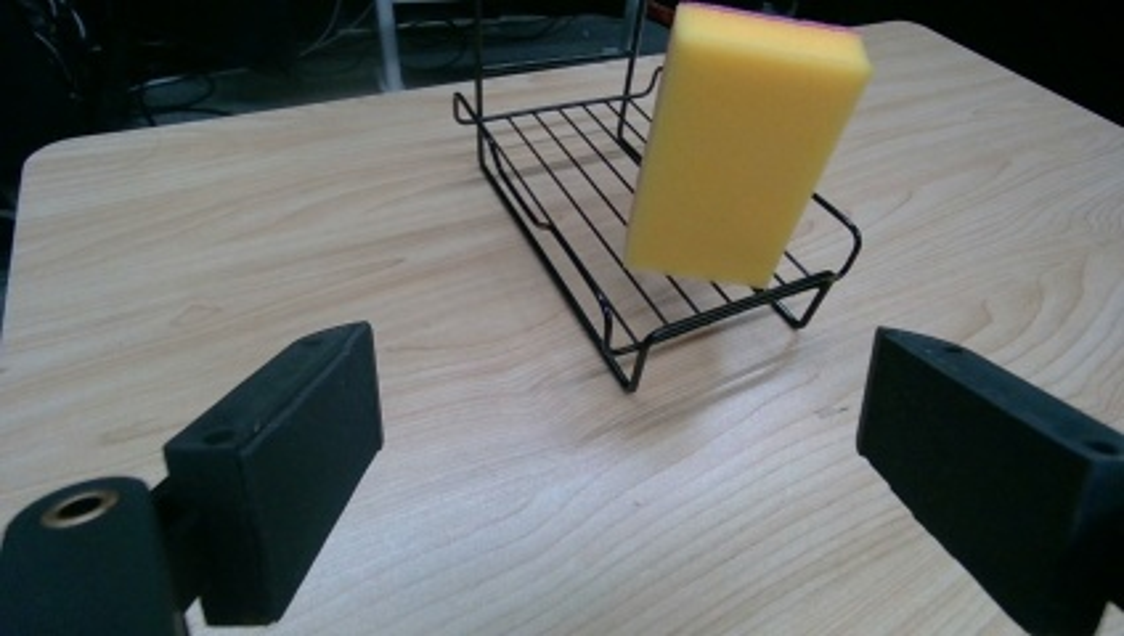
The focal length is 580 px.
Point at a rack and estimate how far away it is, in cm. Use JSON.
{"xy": [560, 152], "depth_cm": 39.6}
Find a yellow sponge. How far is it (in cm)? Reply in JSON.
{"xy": [767, 72], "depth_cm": 20.0}
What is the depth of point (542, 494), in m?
0.234
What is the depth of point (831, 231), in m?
0.367
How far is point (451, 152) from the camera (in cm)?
38.4
